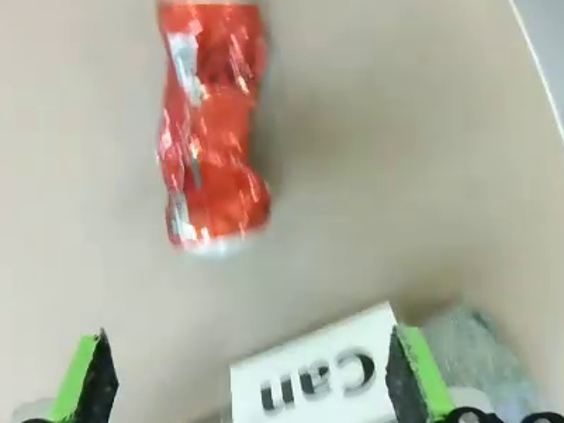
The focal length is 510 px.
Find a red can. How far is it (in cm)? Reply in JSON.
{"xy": [208, 124], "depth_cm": 24.0}
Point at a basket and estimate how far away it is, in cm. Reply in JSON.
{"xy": [352, 389], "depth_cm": 27.0}
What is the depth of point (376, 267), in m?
0.295
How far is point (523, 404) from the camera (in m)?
0.227
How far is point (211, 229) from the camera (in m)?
0.247
